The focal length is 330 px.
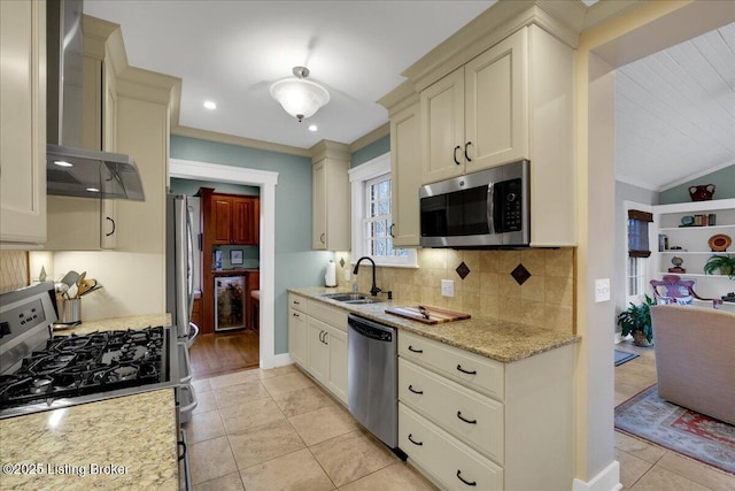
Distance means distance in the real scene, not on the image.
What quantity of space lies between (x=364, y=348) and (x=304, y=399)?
1.10 metres

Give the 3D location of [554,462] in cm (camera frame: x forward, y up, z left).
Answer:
(173, -113, -97)

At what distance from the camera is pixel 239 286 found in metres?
5.78

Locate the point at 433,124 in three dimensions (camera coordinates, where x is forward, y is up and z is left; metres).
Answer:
(2.20, 0.80, -0.44)

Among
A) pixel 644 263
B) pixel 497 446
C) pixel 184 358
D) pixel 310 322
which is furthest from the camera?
pixel 644 263

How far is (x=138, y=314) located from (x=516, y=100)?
2.75 m

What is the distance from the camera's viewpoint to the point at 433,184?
217cm

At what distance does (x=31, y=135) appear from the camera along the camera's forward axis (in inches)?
30.0

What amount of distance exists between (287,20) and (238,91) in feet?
3.23

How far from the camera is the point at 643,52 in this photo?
1.79 meters

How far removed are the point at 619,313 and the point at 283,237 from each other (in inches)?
197

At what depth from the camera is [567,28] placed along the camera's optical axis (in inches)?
69.1

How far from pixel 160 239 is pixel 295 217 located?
1775mm

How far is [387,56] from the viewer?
2.17m

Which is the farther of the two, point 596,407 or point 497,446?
point 596,407

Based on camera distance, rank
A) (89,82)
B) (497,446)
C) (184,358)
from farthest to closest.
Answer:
(184,358)
(89,82)
(497,446)

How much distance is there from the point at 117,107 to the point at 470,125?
7.67ft

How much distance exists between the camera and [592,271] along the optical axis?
5.95 ft

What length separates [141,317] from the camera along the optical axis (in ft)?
7.48

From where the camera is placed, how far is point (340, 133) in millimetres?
3574

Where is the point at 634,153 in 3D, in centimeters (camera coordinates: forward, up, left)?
(433, 119, -347)

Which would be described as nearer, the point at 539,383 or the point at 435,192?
the point at 539,383
